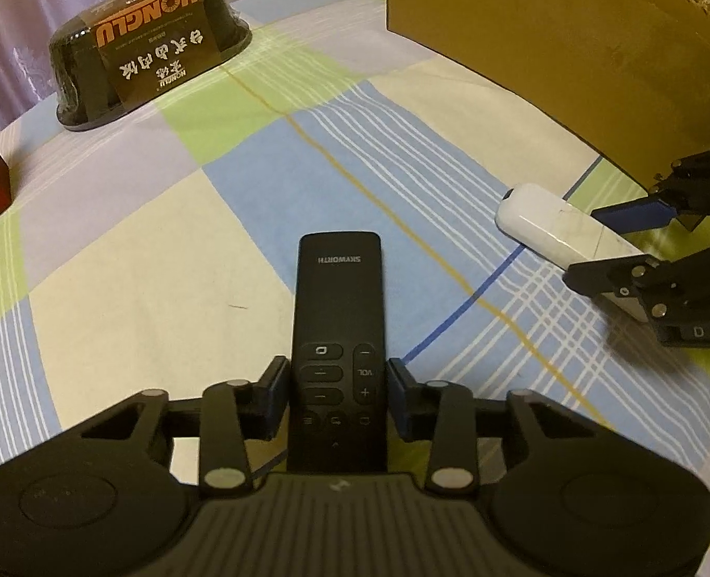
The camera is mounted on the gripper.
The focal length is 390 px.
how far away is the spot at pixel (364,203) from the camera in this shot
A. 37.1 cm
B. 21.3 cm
B. 21.3 cm

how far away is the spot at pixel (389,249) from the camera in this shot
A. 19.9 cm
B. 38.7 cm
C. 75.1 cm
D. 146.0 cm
A. 19.9 cm

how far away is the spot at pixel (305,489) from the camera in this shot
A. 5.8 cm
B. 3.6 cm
A. 5.8 cm

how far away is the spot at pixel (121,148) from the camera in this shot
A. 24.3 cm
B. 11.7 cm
A. 24.3 cm

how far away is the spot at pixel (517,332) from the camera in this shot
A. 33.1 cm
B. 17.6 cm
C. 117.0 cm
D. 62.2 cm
B. 17.6 cm

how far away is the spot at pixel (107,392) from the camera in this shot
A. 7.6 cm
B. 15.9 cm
B. 15.9 cm

